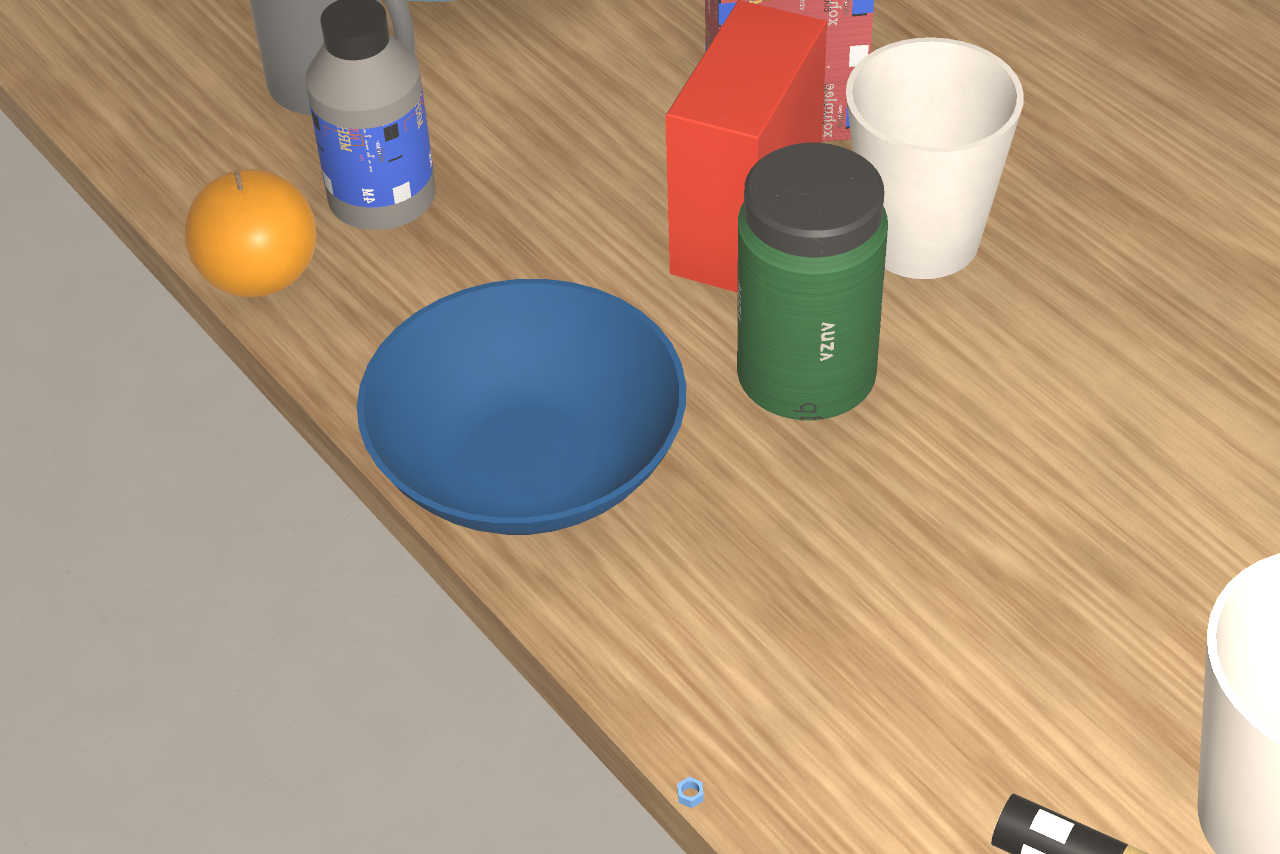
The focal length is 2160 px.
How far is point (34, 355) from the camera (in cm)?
208.3
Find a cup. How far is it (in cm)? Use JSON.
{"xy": [935, 114], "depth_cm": 101.4}
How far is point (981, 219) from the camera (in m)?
0.995
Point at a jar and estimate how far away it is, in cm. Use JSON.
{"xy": [810, 280], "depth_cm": 88.5}
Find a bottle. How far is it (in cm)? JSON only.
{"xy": [369, 119], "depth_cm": 99.6}
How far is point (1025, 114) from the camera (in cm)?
108.9
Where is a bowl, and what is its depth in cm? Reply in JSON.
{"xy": [522, 405], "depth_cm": 96.3}
